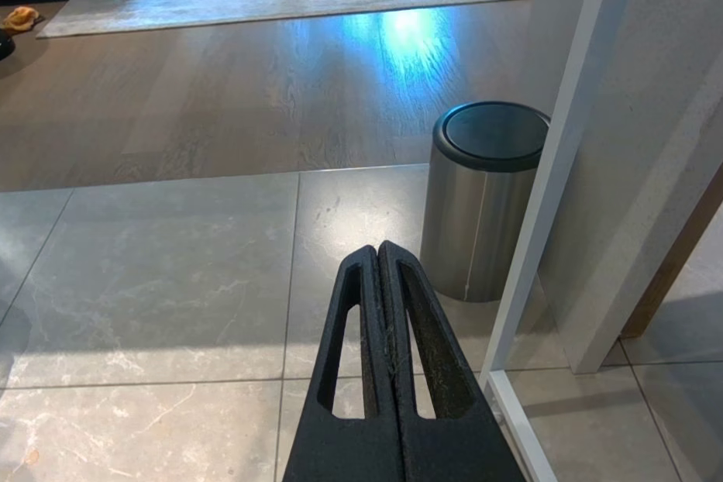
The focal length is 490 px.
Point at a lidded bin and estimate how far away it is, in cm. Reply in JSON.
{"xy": [483, 193], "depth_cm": 77.6}
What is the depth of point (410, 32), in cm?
170.9
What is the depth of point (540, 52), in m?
0.896
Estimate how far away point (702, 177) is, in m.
0.534
